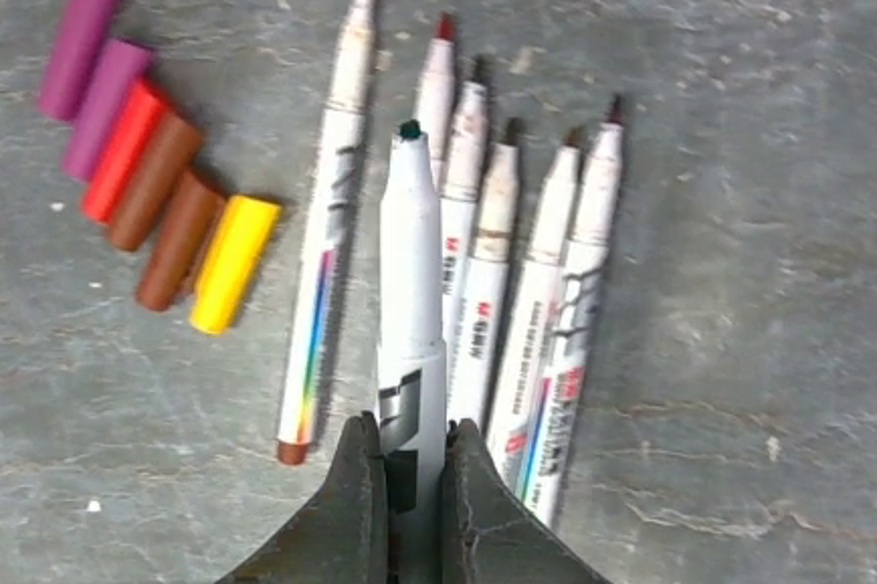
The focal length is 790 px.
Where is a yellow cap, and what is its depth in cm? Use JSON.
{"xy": [249, 221], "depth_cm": 21.3}
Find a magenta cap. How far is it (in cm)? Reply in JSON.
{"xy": [91, 1], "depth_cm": 21.0}
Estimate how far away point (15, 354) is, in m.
0.251
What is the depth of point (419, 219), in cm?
10.5
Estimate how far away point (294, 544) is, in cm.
8.8
